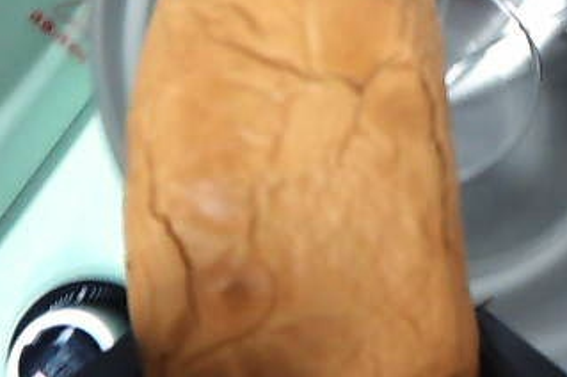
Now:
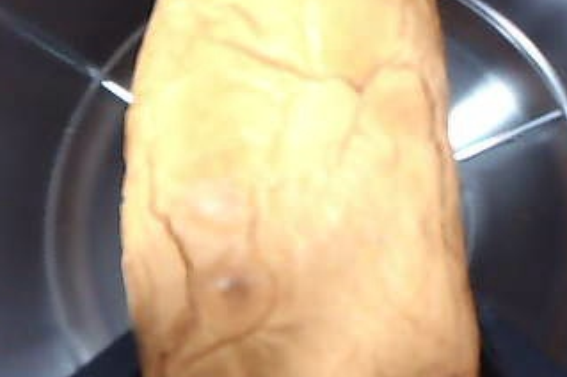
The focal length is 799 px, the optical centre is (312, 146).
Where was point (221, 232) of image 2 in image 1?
moved
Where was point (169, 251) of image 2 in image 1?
moved
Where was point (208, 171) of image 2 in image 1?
moved
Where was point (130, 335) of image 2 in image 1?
on the gripper
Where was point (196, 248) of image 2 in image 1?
moved
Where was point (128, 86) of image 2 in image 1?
out of view
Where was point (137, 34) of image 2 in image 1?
out of view
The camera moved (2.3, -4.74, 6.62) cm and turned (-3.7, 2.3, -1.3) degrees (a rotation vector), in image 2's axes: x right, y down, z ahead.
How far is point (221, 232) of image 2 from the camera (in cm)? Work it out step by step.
Match in image 1: it moved, so can't triangulate
Estimated depth ≈ 9.1 cm
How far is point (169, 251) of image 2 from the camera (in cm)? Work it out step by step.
Match in image 1: it moved, so can't triangulate
Estimated depth ≈ 9.3 cm
